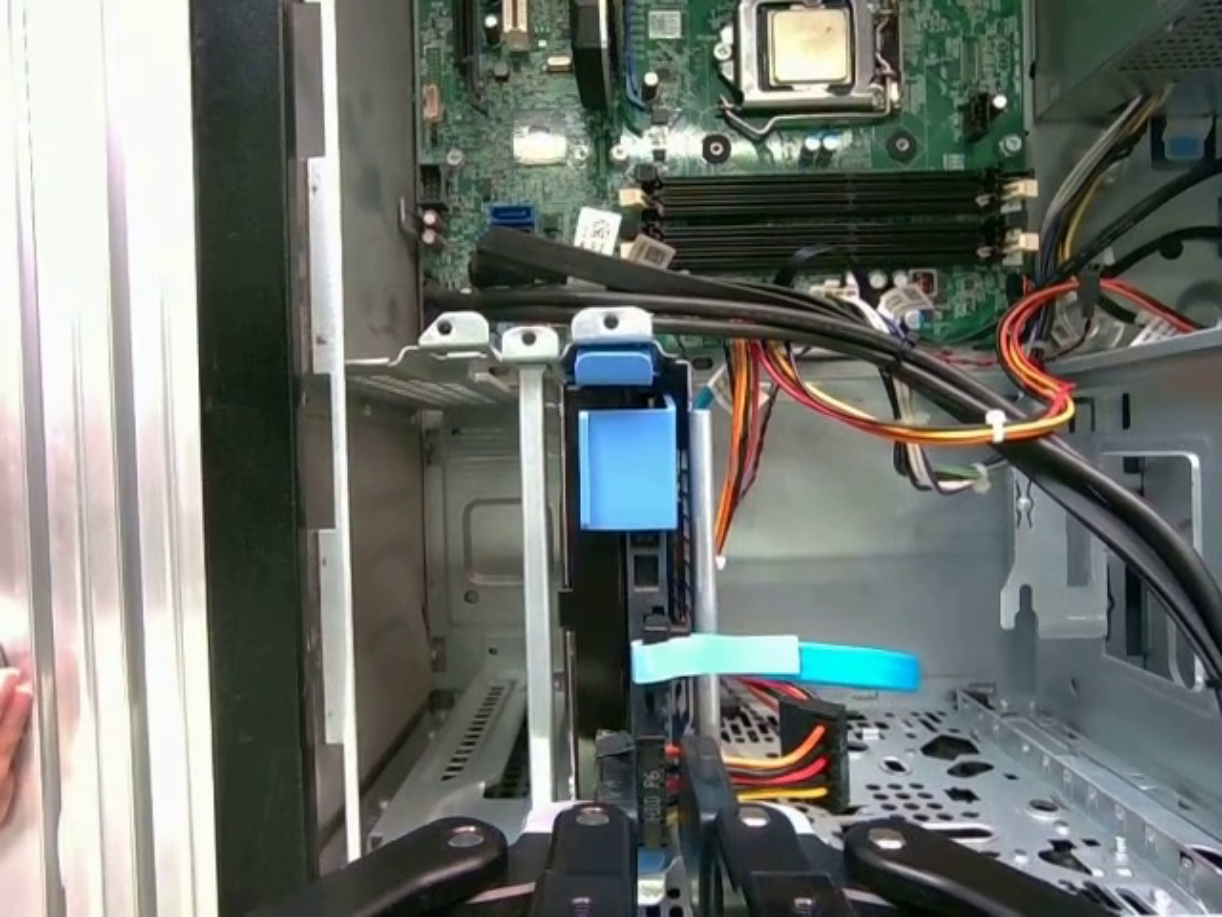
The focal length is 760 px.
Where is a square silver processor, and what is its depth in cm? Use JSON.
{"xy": [808, 37], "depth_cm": 29.7}
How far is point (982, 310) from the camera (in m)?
0.303
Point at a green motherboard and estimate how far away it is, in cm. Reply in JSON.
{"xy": [506, 132], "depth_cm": 30.3}
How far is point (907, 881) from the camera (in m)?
0.094
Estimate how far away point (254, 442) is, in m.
0.148
